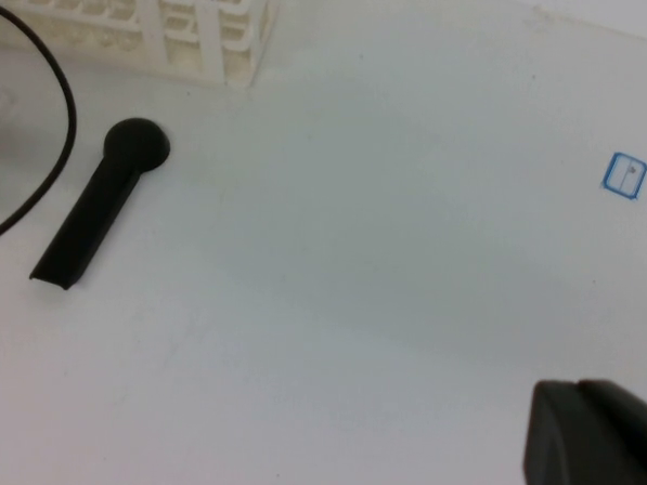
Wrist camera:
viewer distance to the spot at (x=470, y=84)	533 millimeters
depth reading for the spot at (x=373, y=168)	479 millimeters
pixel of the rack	(x=149, y=23)
